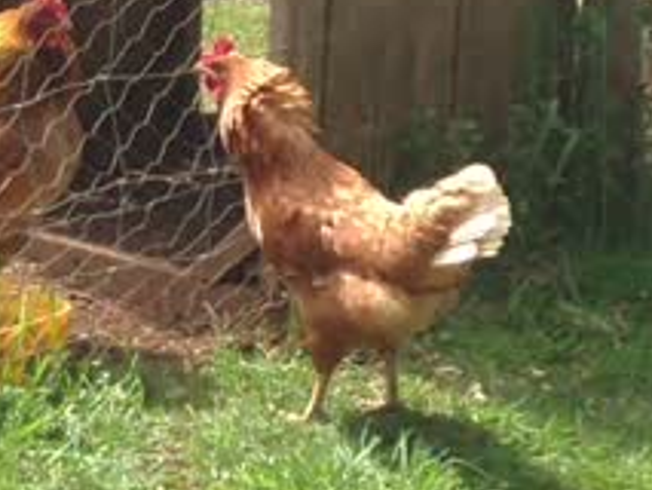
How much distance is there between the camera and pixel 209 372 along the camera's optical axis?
21.0ft

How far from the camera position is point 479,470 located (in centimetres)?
590

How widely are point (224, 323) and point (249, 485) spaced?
1059 mm

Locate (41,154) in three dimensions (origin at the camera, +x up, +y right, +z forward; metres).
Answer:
(0.21, -0.65, 6.54)

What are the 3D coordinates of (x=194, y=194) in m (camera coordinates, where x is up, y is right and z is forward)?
(0.14, -0.36, 7.73)

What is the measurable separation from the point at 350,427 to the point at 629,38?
6.29 ft

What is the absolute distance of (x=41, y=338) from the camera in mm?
6085

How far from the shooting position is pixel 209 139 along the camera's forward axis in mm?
7920

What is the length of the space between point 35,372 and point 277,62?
109 cm

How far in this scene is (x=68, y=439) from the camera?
5.79m

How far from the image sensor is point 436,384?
6.42 m

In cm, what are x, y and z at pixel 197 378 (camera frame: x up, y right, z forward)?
(-30, -28, 634)

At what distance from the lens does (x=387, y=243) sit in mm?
5979

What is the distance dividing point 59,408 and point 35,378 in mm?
96

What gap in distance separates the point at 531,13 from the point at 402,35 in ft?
1.59

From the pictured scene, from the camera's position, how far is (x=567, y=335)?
6.76 meters

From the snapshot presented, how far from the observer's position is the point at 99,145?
26.2 feet

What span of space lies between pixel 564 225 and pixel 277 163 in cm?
126
